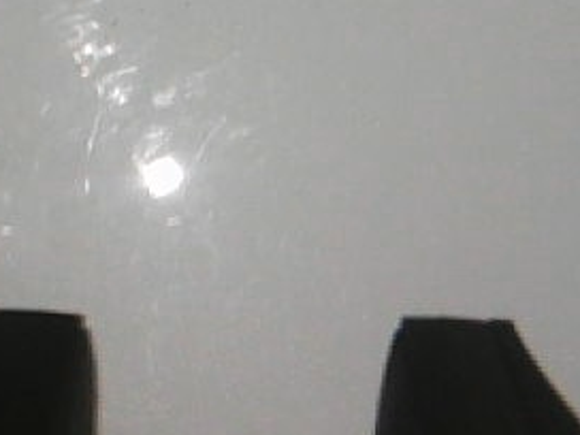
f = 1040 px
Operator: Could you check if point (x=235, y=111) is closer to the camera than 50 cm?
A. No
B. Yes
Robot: B
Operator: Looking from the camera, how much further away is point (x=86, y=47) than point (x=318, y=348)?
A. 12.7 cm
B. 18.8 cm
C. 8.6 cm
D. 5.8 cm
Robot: D
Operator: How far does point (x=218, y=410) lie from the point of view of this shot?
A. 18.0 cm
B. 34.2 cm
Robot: B
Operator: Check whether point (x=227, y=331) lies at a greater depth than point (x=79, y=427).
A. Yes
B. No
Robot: A
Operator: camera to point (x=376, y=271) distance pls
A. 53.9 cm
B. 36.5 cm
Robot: B
